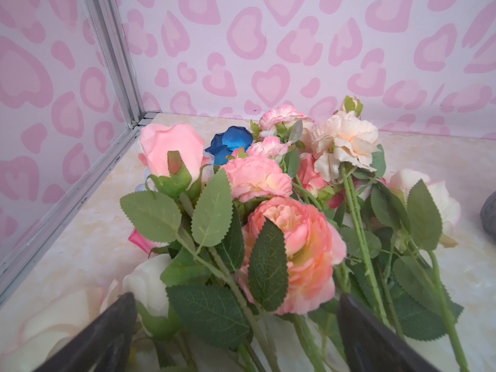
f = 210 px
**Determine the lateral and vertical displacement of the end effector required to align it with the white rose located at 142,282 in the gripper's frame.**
left: 6.7 cm; down: 4.0 cm

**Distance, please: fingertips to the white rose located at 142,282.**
9.1 cm

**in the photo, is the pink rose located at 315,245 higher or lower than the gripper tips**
higher

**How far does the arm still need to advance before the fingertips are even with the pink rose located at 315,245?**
3.8 cm

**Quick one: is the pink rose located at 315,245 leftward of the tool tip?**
no

